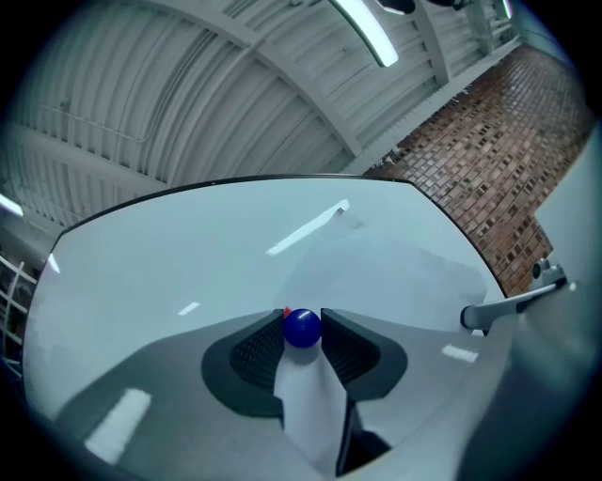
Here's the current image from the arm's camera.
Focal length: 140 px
- the surface at <365, 124> camera distance: 1214 mm
- the surface at <303, 296> camera distance: 145 mm
- the surface at <372, 164> camera distance: 1161 mm
- the surface at <360, 164> camera distance: 1255 mm
- the surface at <378, 242> camera distance: 206 mm
- the surface at <185, 248> camera distance: 165 mm
